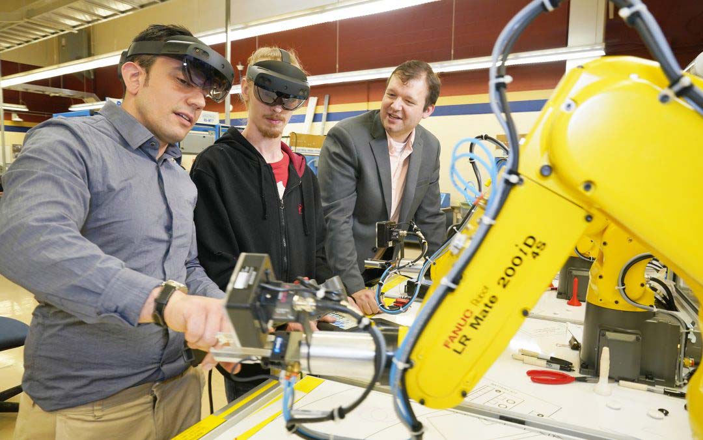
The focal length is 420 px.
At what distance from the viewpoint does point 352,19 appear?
795 centimetres

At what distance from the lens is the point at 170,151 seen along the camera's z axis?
4.54 ft

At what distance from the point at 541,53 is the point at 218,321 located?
17.5 ft

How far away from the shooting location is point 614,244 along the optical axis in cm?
149

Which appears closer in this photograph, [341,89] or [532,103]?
[532,103]

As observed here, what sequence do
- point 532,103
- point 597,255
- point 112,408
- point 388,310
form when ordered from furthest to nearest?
point 532,103 > point 388,310 > point 597,255 > point 112,408

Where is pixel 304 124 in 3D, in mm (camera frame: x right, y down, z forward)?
(-1012, -2053, 8977)

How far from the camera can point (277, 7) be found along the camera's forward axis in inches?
286

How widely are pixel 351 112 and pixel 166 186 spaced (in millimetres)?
7391

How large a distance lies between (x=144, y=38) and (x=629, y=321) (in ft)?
5.98

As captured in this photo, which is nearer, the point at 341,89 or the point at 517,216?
the point at 517,216

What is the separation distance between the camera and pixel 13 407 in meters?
2.72

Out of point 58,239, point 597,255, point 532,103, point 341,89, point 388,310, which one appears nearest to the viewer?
point 58,239

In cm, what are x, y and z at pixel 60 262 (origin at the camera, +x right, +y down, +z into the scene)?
(-58, 8, 83)

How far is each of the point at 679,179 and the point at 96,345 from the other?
1.36m

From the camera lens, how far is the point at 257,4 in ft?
24.7

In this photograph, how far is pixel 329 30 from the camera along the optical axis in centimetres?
823

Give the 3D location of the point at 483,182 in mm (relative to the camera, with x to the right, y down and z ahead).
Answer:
(580, -163, 1842)

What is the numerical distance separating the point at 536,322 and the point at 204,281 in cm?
154

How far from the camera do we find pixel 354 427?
1.12 m

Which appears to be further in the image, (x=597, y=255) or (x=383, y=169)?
(x=383, y=169)

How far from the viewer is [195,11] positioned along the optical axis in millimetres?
8695

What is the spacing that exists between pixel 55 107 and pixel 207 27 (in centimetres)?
692
